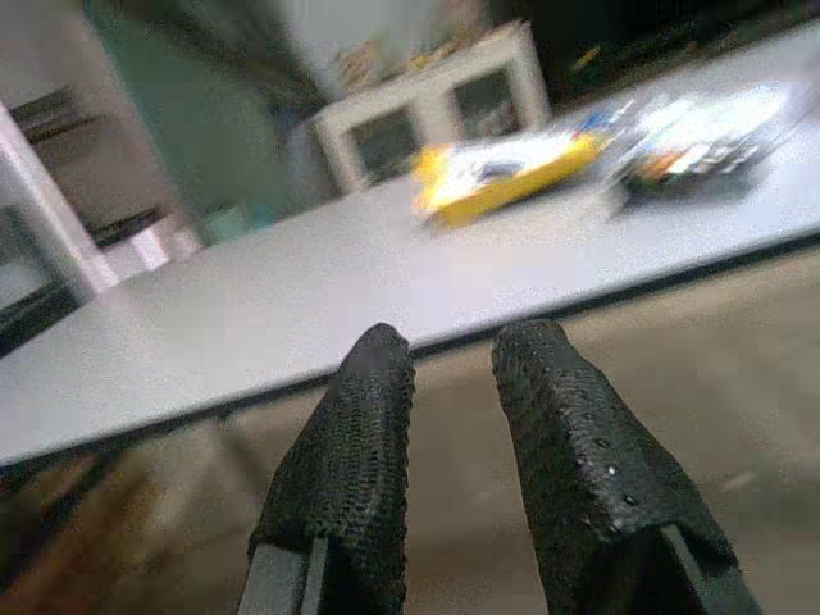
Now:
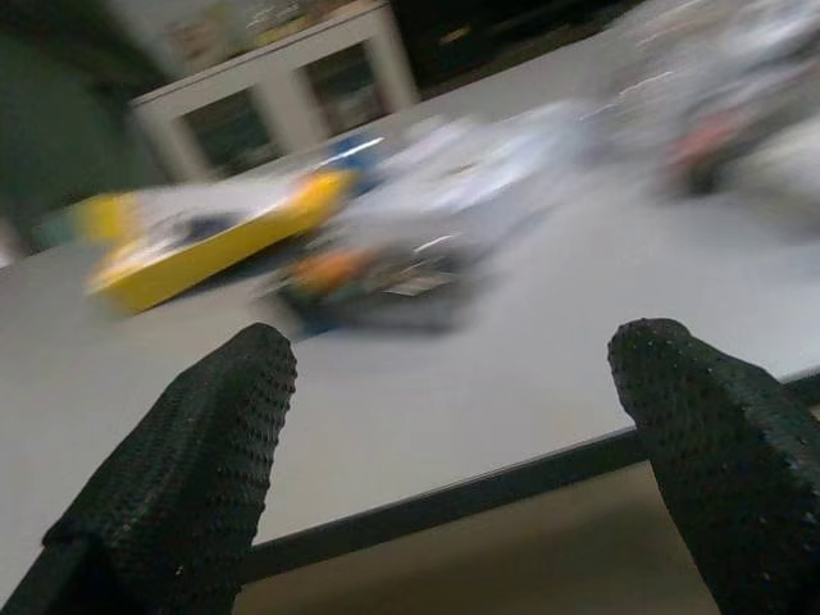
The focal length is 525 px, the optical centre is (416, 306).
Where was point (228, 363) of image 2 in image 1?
on the gripper
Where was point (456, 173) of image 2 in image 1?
[721, 119]
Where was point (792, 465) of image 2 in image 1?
on the gripper
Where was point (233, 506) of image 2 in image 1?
on the gripper
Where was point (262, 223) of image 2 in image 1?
[563, 159]
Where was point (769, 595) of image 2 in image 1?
on the gripper
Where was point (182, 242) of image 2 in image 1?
[481, 182]
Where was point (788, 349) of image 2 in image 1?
out of view
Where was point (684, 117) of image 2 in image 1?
out of view
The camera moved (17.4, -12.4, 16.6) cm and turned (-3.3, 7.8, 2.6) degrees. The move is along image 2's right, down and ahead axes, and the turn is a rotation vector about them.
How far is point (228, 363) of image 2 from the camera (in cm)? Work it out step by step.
Same point in image 1: it moves with the camera, so can't triangulate
Depth ≈ 8.1 cm
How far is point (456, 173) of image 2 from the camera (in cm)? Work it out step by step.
Same point in image 1: (721, 119)
Lens distortion: small
Without the rotation = (721, 119) rotated by (3.3, -7.8, -2.6) degrees = (629, 86)
Parallax in x = 629 - 456 = 173 px
Pixels from centre = 629 - 416 = 213 px
Depth = (focal length · move right - pixels from centre · move ahead) / parallax = (525 · 17.4 - 213 · 16.6) / 173 = (9135 - 3535.8) / 173 = 5599.2 / 173 = 32.4 cm
